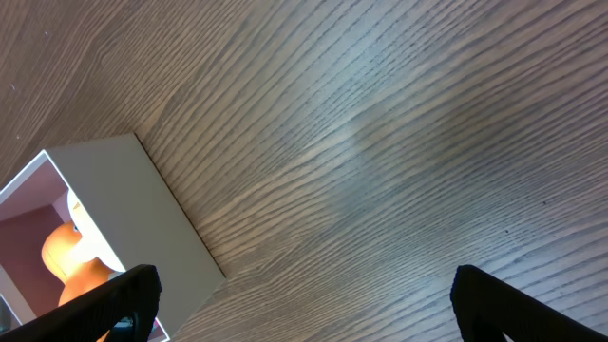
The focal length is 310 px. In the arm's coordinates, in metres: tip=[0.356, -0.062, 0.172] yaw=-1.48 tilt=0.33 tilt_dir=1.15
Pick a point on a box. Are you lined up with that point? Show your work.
Box: at (100, 171)
Spot straight below the gripper: (364, 156)
Error right in the image ≈ -0.226 m
Error up in the image ≈ -0.016 m
Image right, in the arm's axes = (cos(yaw), sin(yaw)) = (cos(-1.48), sin(-1.48)) = (0.091, -0.996)
Image up, in the arm's axes = (-sin(yaw), cos(yaw)) = (0.996, 0.091)
Move = error right · image right + error up · image up = -0.226 · (0.091, -0.996) + (-0.016) · (0.996, 0.091) = (-0.037, 0.224) m
Goal = tip + move = (0.356, -0.062) + (-0.037, 0.224) = (0.319, 0.162) m
Distance to move = √((-0.037)² + 0.224²) = 0.227 m
Lined up (within 0.02 m)? 0.227 ≥ 0.02, so no
